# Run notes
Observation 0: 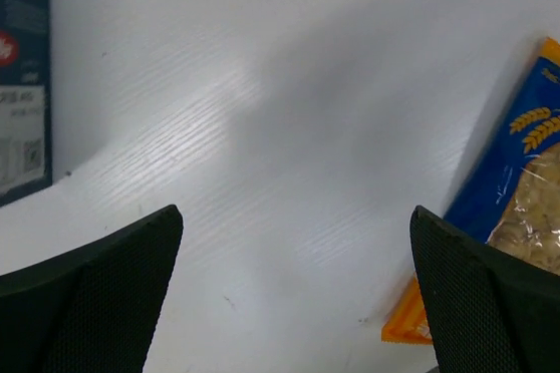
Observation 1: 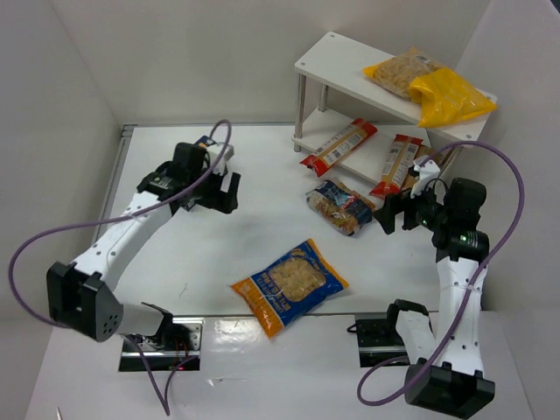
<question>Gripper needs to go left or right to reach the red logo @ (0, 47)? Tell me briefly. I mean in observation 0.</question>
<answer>Measured against the claw, the red logo @ (0, 47) lies left.</answer>
